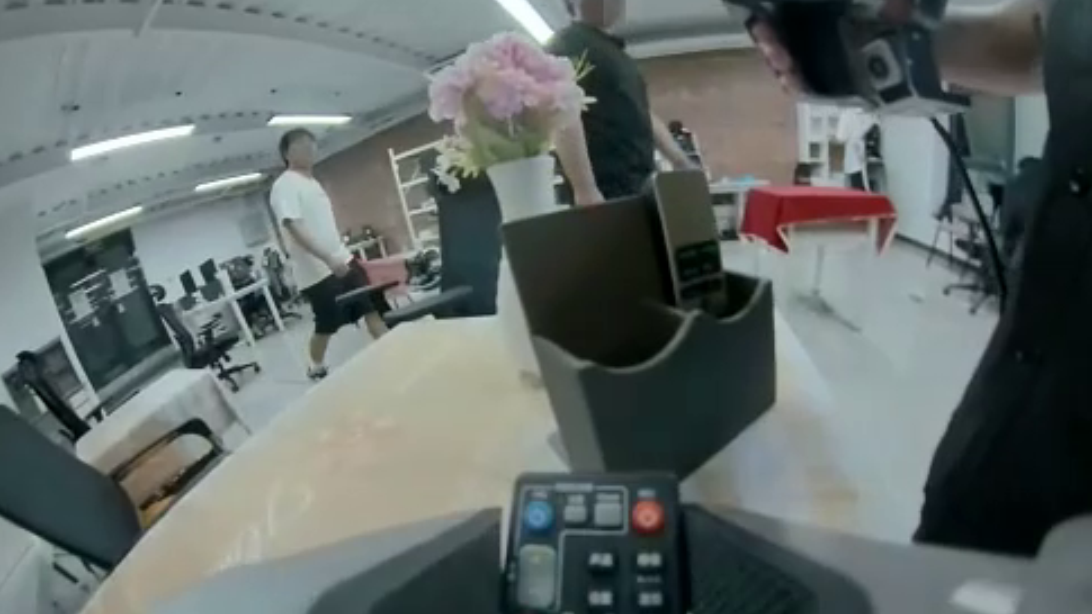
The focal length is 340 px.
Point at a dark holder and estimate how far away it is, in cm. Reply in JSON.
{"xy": [658, 385], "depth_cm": 17.4}
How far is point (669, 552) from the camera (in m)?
0.08
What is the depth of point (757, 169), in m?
4.08
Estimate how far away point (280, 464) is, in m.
0.26
